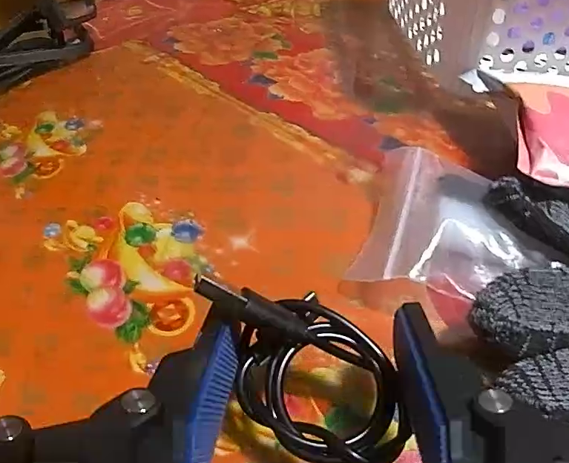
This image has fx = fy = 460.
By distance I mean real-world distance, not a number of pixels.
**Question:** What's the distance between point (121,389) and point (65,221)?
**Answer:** roughly 0.089 m

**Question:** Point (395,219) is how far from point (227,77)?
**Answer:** roughly 0.168 m

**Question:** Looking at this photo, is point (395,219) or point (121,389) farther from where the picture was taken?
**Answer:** point (395,219)

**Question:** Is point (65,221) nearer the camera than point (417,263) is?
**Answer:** no

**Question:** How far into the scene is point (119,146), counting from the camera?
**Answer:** roughly 0.231 m

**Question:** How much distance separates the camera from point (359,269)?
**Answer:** roughly 0.170 m

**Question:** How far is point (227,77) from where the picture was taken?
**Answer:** roughly 0.284 m

